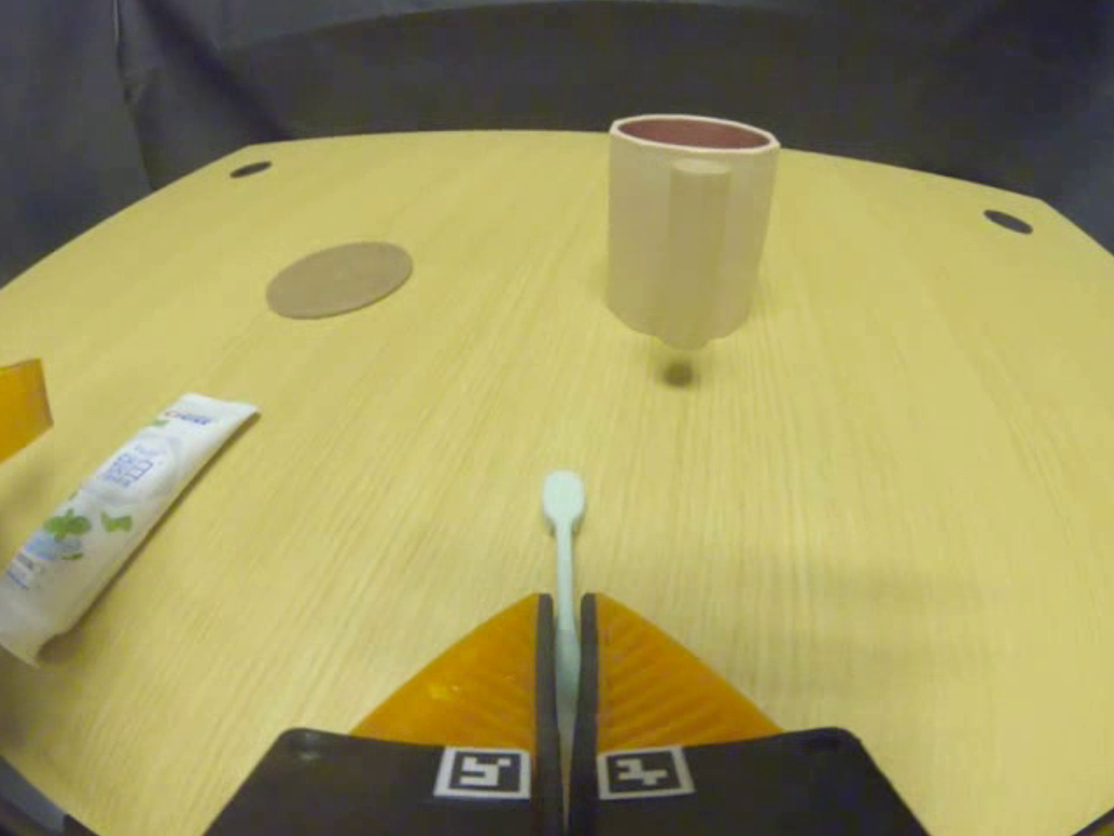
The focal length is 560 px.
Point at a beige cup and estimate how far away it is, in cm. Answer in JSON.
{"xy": [693, 163], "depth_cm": 19.1}
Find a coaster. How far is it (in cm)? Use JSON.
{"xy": [343, 277], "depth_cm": 32.5}
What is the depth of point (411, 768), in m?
0.061
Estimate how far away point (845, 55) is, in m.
0.460
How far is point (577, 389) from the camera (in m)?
0.238
